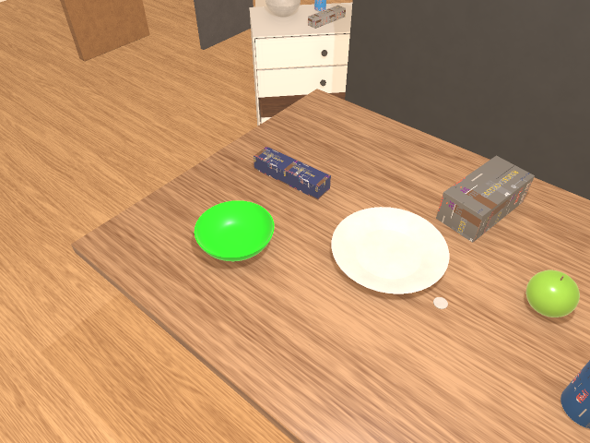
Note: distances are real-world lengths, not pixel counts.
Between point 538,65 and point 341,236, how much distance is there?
0.65m

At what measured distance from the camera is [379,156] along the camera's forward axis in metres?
1.16

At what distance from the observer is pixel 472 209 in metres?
0.92

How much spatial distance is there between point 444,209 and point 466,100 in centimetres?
47.0

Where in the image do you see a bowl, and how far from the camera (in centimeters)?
(234,230), 97.6 centimeters

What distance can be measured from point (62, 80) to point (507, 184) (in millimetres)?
3048

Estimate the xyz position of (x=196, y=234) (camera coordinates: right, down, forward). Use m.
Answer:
(-0.190, 0.026, 0.916)

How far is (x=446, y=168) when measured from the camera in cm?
112.5

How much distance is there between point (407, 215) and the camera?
0.98 m

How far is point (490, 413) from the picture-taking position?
71.0 cm

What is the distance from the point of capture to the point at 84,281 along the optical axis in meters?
1.95

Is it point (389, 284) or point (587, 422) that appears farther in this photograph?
point (389, 284)

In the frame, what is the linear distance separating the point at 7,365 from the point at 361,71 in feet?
5.17

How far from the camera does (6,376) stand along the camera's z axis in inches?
65.04

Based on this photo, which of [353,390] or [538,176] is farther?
[538,176]

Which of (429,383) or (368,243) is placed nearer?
(429,383)

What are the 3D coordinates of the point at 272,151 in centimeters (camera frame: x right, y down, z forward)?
(-5.3, -16.3, 110.9)

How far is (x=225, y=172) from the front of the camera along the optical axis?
1.12 metres
